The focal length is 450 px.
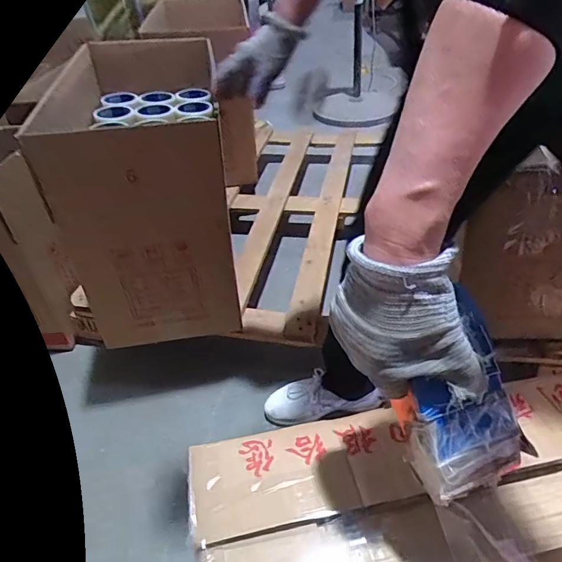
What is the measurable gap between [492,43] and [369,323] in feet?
0.59

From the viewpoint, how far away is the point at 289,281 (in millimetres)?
1325

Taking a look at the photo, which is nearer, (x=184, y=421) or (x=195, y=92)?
(x=184, y=421)

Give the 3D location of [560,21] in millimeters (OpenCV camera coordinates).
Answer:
(151, -141, 242)

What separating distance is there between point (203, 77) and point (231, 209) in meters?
0.38

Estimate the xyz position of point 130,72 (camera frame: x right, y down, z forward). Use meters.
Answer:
(-0.348, -0.481, 1.034)

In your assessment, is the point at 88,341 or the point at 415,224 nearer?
the point at 415,224

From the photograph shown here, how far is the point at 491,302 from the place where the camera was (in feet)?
2.62

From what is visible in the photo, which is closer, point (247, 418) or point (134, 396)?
point (247, 418)

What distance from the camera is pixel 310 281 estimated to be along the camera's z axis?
41.34 inches

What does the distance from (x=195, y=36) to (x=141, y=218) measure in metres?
0.55

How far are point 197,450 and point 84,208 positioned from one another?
430 millimetres

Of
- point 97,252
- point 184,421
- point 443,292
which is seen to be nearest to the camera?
point 443,292

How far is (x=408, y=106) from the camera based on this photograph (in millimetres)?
285

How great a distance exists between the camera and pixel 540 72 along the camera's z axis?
0.26 meters

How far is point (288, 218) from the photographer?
1.37 meters

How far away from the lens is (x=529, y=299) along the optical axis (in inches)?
31.03

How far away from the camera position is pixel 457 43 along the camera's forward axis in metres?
0.25

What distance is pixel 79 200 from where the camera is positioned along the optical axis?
69.3 cm

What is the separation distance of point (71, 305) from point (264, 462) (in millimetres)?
717

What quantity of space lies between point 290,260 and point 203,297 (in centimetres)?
49.7

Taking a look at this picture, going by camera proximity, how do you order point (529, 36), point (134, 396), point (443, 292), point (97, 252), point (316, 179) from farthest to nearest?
point (316, 179)
point (134, 396)
point (97, 252)
point (443, 292)
point (529, 36)

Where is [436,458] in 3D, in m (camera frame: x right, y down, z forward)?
(0.112, 0.128, 0.321)
